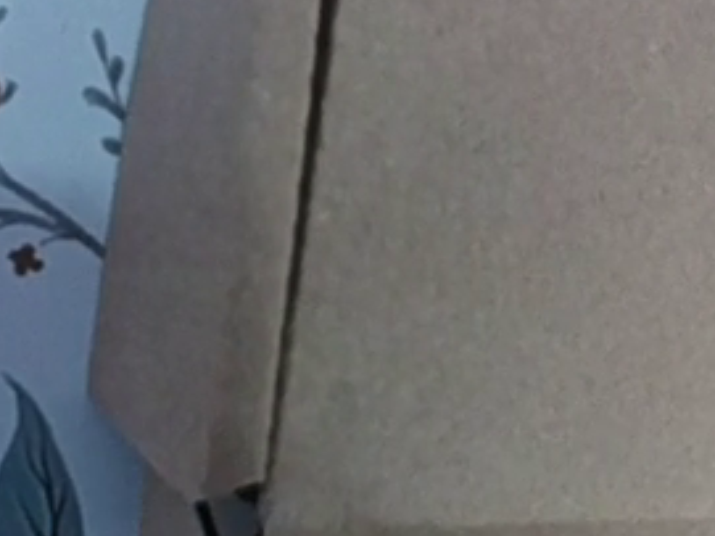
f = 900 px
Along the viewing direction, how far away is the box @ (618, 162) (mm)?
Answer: 87 millimetres.
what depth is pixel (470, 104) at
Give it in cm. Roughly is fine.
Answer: 8 centimetres.
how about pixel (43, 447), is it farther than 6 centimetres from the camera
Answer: Yes.
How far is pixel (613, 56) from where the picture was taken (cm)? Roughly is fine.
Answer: 9 centimetres.
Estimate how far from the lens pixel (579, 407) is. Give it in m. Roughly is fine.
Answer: 0.09 metres.
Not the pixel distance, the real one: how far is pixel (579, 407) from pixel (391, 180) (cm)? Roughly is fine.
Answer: 3 centimetres.
